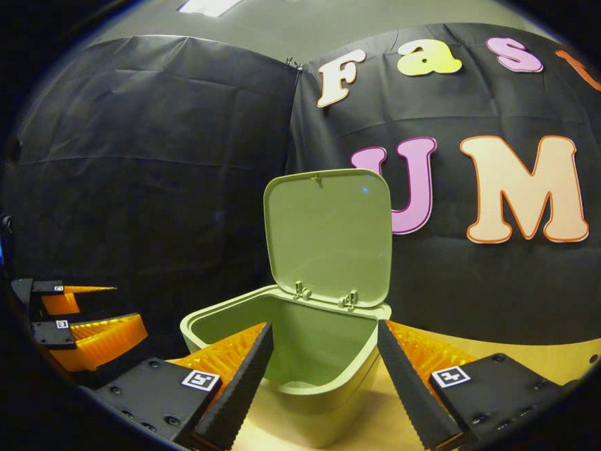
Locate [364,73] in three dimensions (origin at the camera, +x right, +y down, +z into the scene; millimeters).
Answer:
(223, -672, 628)

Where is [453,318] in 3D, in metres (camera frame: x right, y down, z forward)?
(0.412, 0.295, 0.443)

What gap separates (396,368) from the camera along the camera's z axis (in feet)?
0.29

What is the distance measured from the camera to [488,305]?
1.204 ft

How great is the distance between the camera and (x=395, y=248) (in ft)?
1.94

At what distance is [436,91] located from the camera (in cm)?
44.1

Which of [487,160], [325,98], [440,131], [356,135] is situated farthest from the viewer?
[325,98]

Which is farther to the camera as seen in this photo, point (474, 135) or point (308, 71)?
point (308, 71)

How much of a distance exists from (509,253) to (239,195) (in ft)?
3.02

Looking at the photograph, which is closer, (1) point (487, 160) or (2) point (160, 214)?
(1) point (487, 160)

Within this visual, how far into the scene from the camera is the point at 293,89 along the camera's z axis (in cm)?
93.7

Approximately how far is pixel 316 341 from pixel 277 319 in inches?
3.16

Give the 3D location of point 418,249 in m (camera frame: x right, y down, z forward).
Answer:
(0.322, 0.077, 0.534)

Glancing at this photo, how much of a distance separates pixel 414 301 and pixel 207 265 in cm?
77.7

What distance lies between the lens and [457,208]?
45.0cm

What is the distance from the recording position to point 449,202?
1.524 ft

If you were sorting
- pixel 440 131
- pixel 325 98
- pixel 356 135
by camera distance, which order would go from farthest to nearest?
1. pixel 325 98
2. pixel 356 135
3. pixel 440 131

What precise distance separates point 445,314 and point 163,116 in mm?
1217

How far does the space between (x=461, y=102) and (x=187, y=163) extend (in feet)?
3.11

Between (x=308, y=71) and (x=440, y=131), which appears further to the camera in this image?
(x=308, y=71)

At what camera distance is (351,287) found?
0.952 feet

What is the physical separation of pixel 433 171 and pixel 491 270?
0.34 metres

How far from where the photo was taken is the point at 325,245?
0.30 metres
